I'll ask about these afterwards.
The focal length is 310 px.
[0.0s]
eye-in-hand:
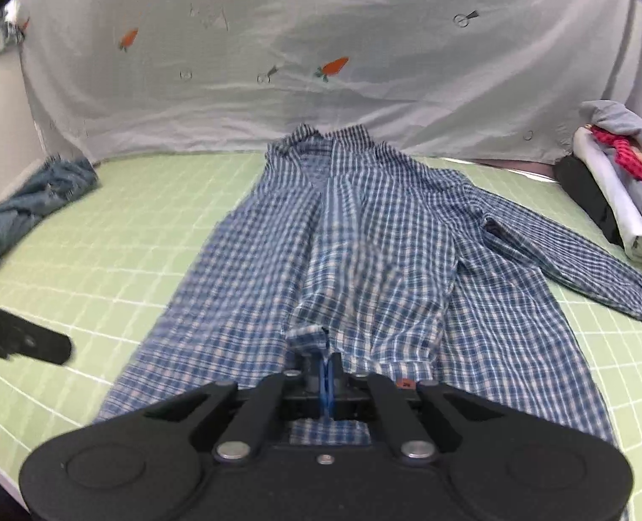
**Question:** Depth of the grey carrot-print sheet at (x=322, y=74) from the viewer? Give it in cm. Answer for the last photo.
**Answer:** 55.0

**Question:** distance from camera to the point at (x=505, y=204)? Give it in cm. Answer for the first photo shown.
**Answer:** 44.9

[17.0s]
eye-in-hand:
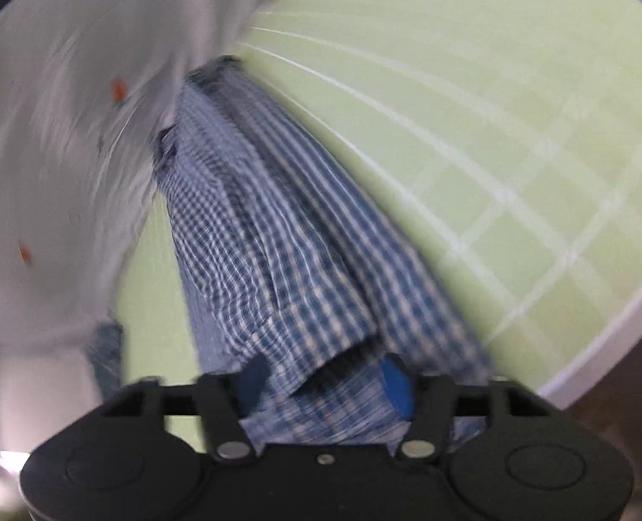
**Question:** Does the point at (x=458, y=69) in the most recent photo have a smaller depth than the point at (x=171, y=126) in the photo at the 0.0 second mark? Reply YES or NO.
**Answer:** YES

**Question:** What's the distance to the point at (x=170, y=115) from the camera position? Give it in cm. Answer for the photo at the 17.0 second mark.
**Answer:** 57.5

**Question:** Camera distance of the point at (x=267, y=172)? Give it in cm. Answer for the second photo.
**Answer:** 23.9

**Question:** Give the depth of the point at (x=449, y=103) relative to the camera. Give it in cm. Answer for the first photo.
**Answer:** 54.9

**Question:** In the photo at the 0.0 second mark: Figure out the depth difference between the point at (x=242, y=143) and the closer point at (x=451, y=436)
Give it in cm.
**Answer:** 57.4

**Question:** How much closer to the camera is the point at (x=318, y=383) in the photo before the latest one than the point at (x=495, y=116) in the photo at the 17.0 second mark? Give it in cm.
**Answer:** 5.0

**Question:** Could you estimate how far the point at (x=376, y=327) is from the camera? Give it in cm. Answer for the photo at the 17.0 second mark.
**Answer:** 15.0

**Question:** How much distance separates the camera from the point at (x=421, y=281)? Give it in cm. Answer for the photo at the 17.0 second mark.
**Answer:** 15.0

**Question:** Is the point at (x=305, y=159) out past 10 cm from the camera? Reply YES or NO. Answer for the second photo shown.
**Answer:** YES

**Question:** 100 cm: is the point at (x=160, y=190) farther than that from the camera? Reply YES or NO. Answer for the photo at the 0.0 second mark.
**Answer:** NO

